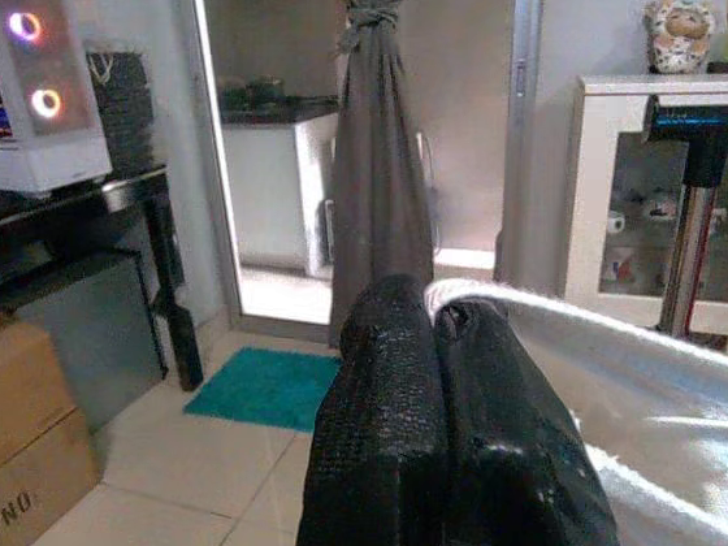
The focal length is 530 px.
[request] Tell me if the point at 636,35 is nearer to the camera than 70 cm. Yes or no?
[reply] no
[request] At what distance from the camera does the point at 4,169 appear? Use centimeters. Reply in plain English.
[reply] From where the picture was taken, the point at 4,169 is about 103.4 cm away.
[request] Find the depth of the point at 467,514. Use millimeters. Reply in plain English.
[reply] The camera is separated from the point at 467,514 by 61 mm.
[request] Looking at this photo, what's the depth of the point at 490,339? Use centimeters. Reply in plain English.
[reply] The distance between the lens and the point at 490,339 is 7.3 cm.
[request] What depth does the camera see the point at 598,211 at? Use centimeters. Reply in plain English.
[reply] The point at 598,211 appears at a camera distance of 92.6 cm.
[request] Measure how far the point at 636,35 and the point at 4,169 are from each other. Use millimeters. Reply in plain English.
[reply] Taking depth into account, the point at 636,35 and the point at 4,169 are 1331 mm apart.
